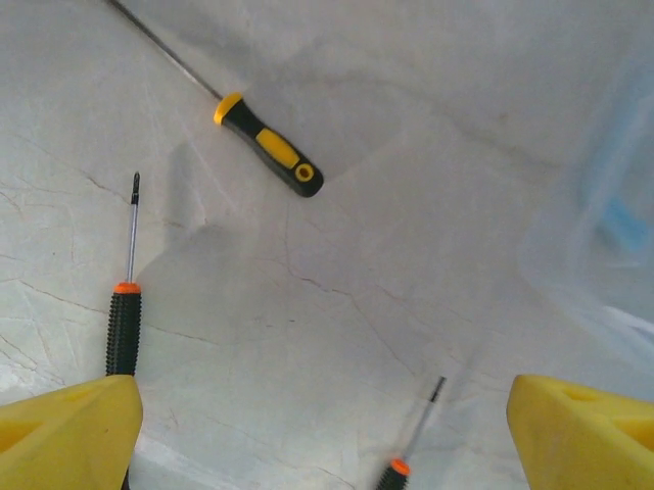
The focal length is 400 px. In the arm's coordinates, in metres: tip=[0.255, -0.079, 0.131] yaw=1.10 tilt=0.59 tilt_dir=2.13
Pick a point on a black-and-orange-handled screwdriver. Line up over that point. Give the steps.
Black-and-orange-handled screwdriver: pixel (395, 474)
Where the gripper would land: (249, 328)
Offset right in the picture: about 0.074 m
Offset up in the picture: about -0.080 m
Picture right, in the arm's axes = (cos(yaw), sin(yaw)) = (cos(1.10), sin(1.10)) = (0.454, 0.891)
Picture up, in the arm's axes = (-sin(yaw), cos(yaw)) = (-0.891, 0.454)
Move = offset right * picture right + offset up * picture up = 0.074 * (0.454, 0.891) + (-0.080) * (-0.891, 0.454) = (0.105, 0.030) m
New position = tip + move = (0.255, -0.079) + (0.105, 0.030) = (0.360, -0.049) m
Distance to move = sqrt(0.105^2 + 0.030^2) = 0.109 m
Already lined up (within 0.02 m)? 0.109 >= 0.02, so no
